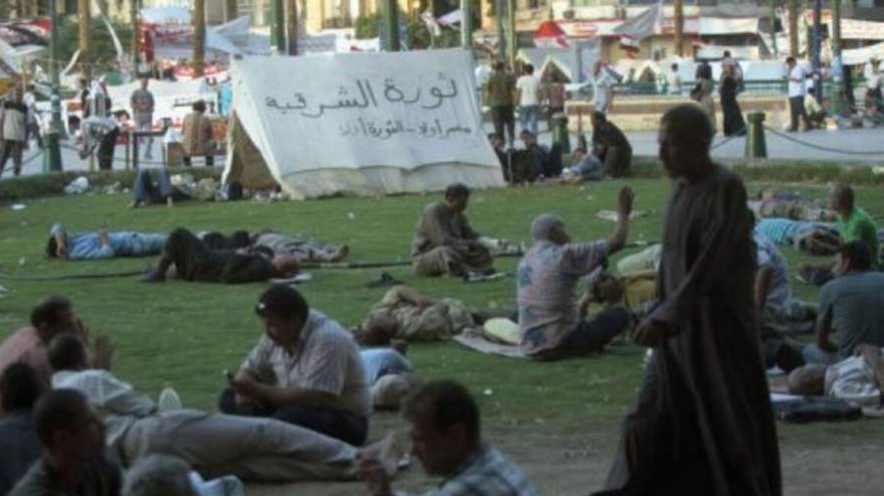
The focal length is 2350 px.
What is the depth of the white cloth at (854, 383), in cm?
1311.7
